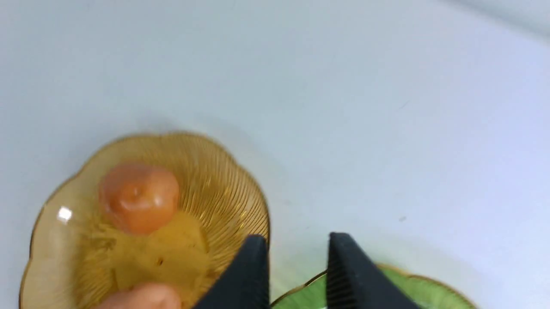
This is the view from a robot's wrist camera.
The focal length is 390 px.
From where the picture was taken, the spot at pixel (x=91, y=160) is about 367mm away.
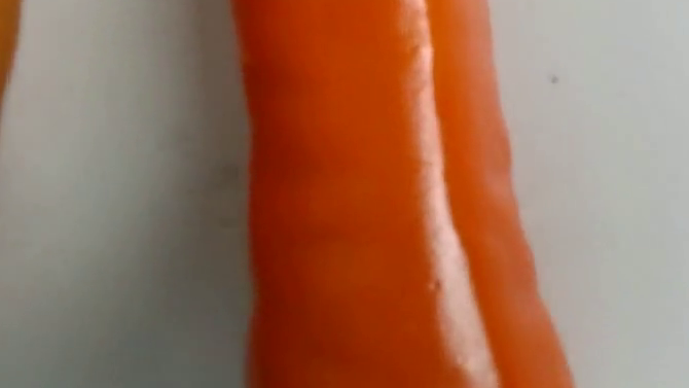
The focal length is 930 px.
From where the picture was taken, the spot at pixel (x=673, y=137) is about 146mm away.
